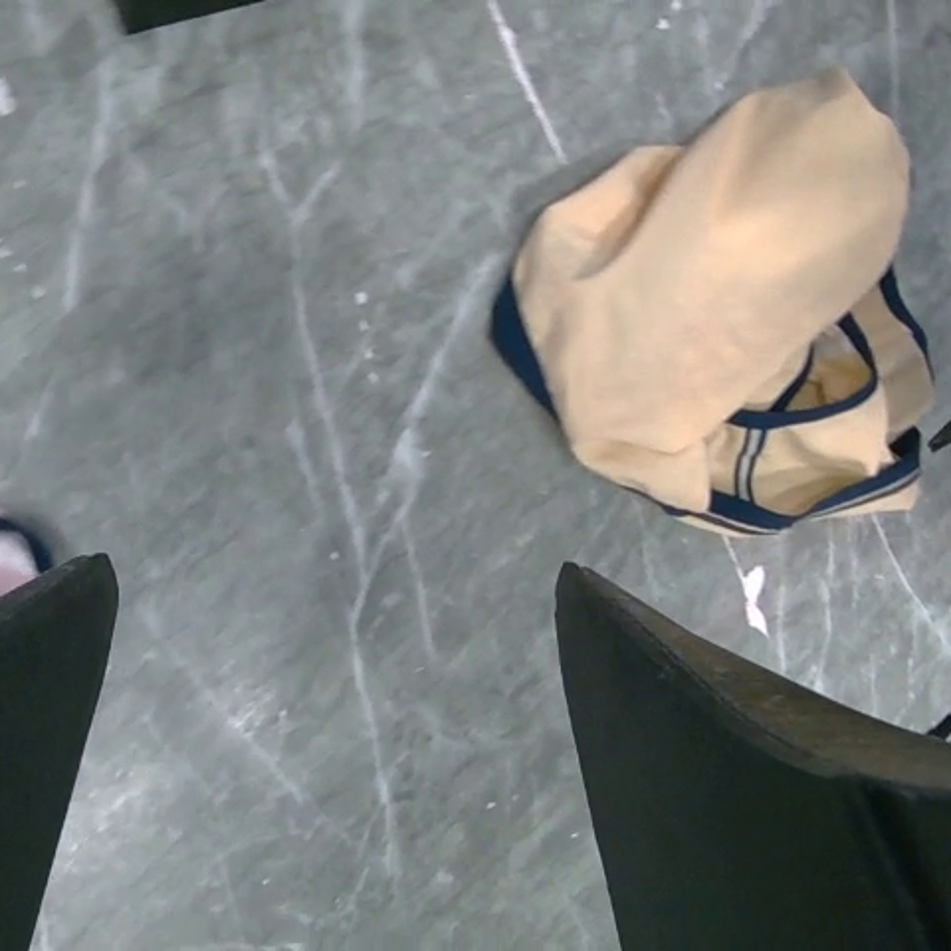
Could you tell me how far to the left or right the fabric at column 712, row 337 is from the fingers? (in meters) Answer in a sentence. The sideways correction needed to align the end effector with the fabric at column 712, row 337 is 0.131 m right.
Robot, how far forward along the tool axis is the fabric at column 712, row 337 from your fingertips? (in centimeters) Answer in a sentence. The gripper's remaining advance to be level with the fabric at column 712, row 337 is 15.9 cm.
